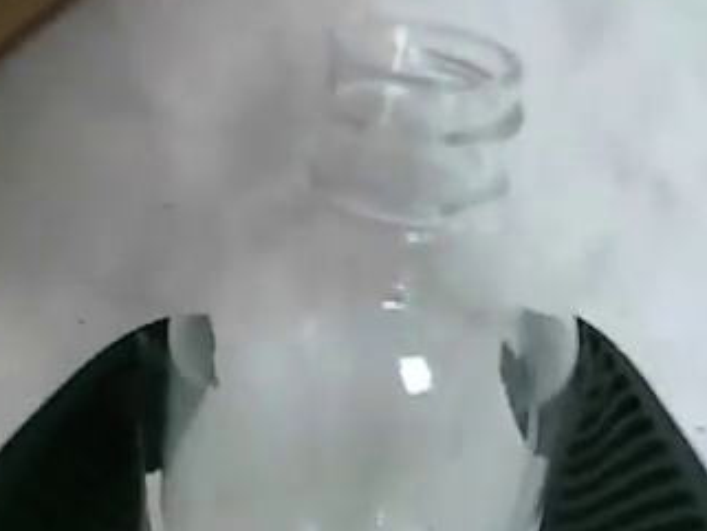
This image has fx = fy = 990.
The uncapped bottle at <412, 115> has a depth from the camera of 12.0 cm.
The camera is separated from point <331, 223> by 12.6 cm.
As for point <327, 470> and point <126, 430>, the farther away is point <327, 470>.
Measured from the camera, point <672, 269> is 12.8 cm away.
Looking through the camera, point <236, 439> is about 13.3 cm away.
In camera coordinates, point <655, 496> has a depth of 10.0 cm.
